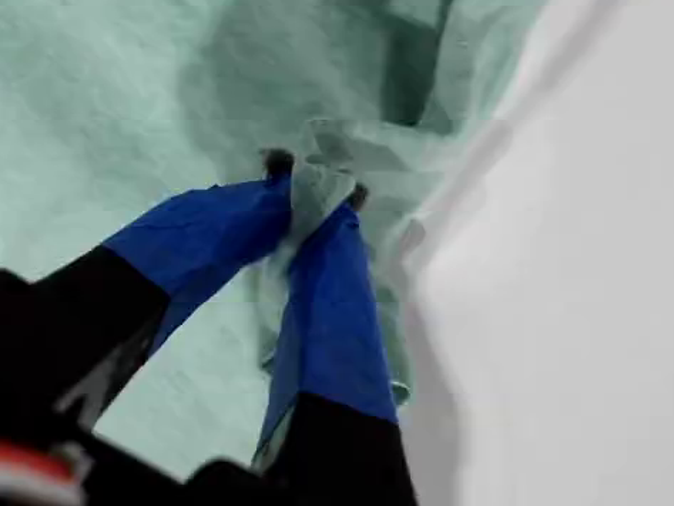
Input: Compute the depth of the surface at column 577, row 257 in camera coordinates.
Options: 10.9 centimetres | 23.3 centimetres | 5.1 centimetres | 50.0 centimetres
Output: 23.3 centimetres
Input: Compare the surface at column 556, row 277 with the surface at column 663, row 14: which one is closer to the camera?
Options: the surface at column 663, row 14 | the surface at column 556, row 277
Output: the surface at column 663, row 14
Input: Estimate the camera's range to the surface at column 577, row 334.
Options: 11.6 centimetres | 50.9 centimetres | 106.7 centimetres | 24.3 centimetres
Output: 24.3 centimetres
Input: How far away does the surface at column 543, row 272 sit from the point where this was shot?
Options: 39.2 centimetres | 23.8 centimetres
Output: 23.8 centimetres
